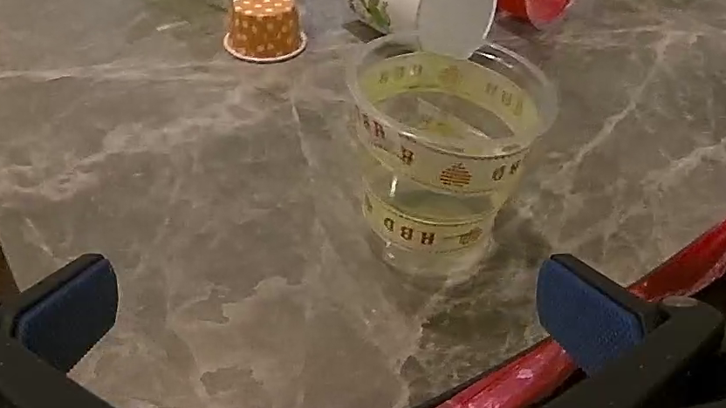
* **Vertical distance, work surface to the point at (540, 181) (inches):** 0.0
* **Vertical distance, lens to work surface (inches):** 7.7
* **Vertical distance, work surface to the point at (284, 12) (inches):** 1.0
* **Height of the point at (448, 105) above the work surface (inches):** 2.0
